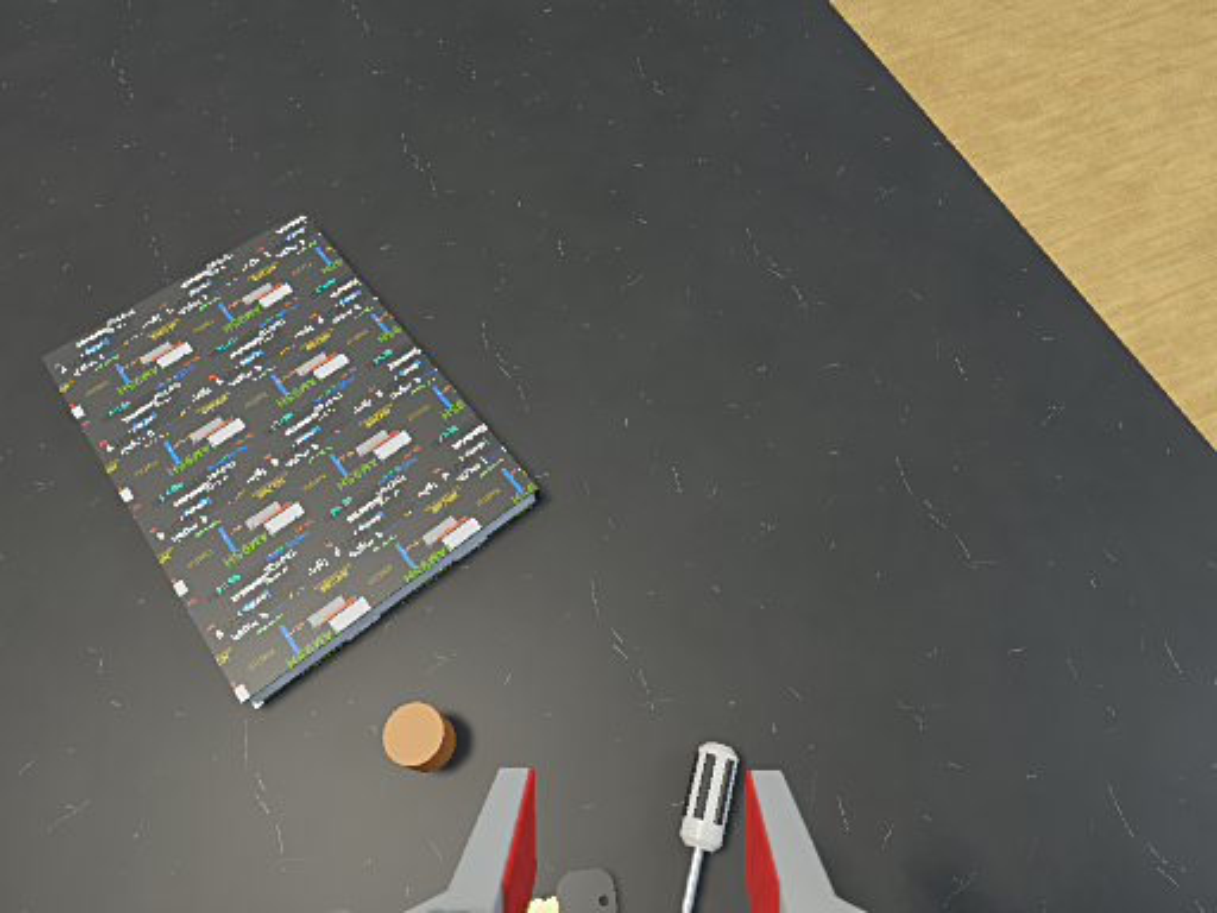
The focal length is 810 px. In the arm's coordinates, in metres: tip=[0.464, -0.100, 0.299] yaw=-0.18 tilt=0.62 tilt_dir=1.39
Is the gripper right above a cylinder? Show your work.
Cylinder: pixel (419, 738)
Where the gripper would land if lowered vertically: (639, 847)
Gap right in the image ~ -0.092 m
Gap up in the image ~ 0.039 m
Image right, in the arm's axes = (cos(yaw), sin(yaw)) = (cos(-0.18), sin(-0.18)) = (0.984, -0.179)
Image up, in the arm's axes = (-sin(yaw), cos(yaw)) = (0.179, 0.984)
Move = gap right * image right + gap up * image up = -0.092 * (0.984, -0.179) + 0.039 * (0.179, 0.984) = (-0.084, 0.055) m
Goal = tip + move = (0.464, -0.100) + (-0.084, 0.055) = (0.380, -0.045) m
Length of the move = sqrt((-0.084)**2 + 0.055**2) = 0.100 m
Lined up (within 0.02 m)? 0.100 >= 0.02, so no
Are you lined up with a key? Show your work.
Key: pixel (581, 895)
Where the gripper would land if lowered vertically: (639, 847)
Gap right in the image ~ -0.023 m
Gap up in the image ~ -0.017 m
Image right, in the arm's axes = (cos(yaw), sin(yaw)) = (cos(-0.18), sin(-0.18)) = (0.984, -0.179)
Image up, in the arm's axes = (-sin(yaw), cos(yaw)) = (0.179, 0.984)
Move = gap right * image right + gap up * image up = -0.023 * (0.984, -0.179) + (-0.017) * (0.179, 0.984) = (-0.026, -0.013) m
Goal = tip + move = (0.464, -0.100) + (-0.026, -0.013) = (0.438, -0.113) m
Length of the move = sqrt((-0.026)**2 + (-0.013)**2) = 0.029 m
Lined up (within 0.02 m)? 0.029 >= 0.02, so no
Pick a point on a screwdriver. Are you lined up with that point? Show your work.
Screwdriver: pixel (707, 809)
Where the gripper would land if lowered vertically: (639, 847)
Gap right in the image ~ 0.028 m
Gap up in the image ~ 0.014 m
Image right, in the arm's axes = (cos(yaw), sin(yaw)) = (cos(-0.18), sin(-0.18)) = (0.984, -0.179)
Image up, in the arm's axes = (-sin(yaw), cos(yaw)) = (0.179, 0.984)
Move = gap right * image right + gap up * image up = 0.028 * (0.984, -0.179) + 0.014 * (0.179, 0.984) = (0.030, 0.009) m
Goal = tip + move = (0.464, -0.100) + (0.030, 0.009) = (0.494, -0.091) m
Length of the move = sqrt(0.030**2 + 0.009**2) = 0.031 m
Lined up (within 0.02 m)? 0.031 >= 0.02, so no
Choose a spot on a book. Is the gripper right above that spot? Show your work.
Book: pixel (286, 452)
Where the gripper would land if lowered vertically: (639, 847)
Gap right in the image ~ -0.180 m
Gap up in the image ~ 0.179 m
Image right, in the arm's axes = (cos(yaw), sin(yaw)) = (cos(-0.18), sin(-0.18)) = (0.984, -0.179)
Image up, in the arm's axes = (-sin(yaw), cos(yaw)) = (0.179, 0.984)
Move = gap right * image right + gap up * image up = -0.180 * (0.984, -0.179) + 0.179 * (0.179, 0.984) = (-0.145, 0.208) m
Goal = tip + move = (0.464, -0.100) + (-0.145, 0.208) = (0.319, 0.108) m
Length of the move = sqrt((-0.145)**2 + 0.208**2) = 0.254 m
Lined up (within 0.02 m)? 0.254 >= 0.02, so no
